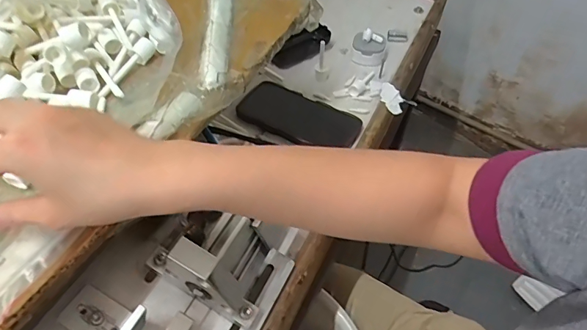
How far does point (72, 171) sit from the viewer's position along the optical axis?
0.759ft

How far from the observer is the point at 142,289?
374 mm

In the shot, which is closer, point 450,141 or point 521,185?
point 521,185

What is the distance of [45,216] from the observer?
0.805 ft

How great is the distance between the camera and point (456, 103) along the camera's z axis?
159.5 cm

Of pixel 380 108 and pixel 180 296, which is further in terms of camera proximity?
pixel 380 108

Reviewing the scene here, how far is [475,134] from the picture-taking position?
1.588 meters

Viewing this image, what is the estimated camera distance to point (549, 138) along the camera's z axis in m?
1.369

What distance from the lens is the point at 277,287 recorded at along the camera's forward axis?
1.359 ft

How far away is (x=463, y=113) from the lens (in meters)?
1.595

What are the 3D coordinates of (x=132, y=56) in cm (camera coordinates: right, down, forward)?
(-15.8, -10.6, 40.9)

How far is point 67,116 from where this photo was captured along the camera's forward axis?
0.808ft

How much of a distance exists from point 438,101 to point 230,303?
147.9cm

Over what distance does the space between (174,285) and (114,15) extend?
0.280m

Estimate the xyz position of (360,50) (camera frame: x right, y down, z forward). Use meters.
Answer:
(0.108, -0.184, 0.669)

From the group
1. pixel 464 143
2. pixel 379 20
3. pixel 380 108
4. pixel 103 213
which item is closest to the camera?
pixel 103 213

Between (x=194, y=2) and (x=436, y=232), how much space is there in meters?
0.371

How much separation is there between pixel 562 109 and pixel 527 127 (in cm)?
15.5

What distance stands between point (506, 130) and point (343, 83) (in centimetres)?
109.2

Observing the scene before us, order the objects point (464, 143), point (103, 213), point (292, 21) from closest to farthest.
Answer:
point (103, 213), point (292, 21), point (464, 143)

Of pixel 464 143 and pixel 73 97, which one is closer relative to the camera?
pixel 73 97

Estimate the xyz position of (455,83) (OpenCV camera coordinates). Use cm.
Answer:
(60.3, -30.2, 154.9)

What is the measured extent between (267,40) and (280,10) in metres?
0.057
